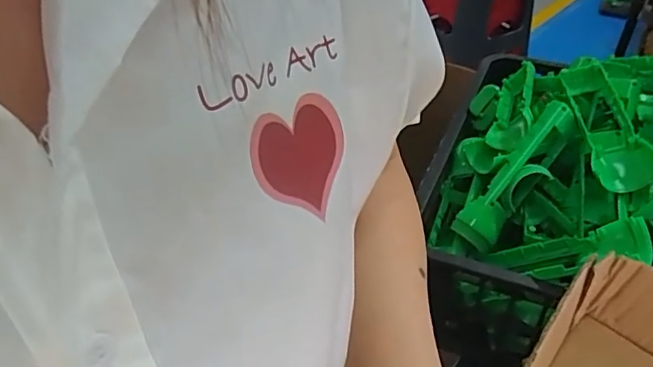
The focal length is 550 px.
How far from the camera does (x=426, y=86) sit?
0.936ft

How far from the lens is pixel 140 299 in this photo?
173 millimetres

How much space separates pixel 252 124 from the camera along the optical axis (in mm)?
192

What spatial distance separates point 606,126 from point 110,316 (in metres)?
0.557

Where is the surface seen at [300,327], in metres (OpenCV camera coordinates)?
(-0.010, 0.056, 0.213)

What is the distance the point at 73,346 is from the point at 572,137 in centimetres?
49.6

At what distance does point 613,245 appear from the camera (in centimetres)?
43.5

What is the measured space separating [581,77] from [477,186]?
6.44 inches

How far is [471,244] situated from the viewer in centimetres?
52.0

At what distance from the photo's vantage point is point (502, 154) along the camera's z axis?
0.528 meters

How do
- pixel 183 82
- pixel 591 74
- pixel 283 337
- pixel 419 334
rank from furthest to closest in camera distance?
1. pixel 591 74
2. pixel 419 334
3. pixel 283 337
4. pixel 183 82

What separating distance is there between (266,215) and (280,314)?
0.038 meters

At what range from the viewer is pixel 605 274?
401 millimetres

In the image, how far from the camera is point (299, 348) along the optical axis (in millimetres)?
213

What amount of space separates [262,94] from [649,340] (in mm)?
373

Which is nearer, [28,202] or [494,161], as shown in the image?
[28,202]

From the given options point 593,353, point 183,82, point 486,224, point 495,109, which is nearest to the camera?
point 183,82

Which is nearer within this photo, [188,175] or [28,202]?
[28,202]

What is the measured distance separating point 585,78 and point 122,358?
54.3 centimetres

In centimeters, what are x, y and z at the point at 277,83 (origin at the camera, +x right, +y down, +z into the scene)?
(-1.8, -3.7, 20.4)

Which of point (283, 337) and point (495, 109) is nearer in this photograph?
point (283, 337)

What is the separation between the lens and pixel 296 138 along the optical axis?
21.2 centimetres

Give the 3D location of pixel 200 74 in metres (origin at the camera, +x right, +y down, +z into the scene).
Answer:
(-0.041, -0.035, 0.179)
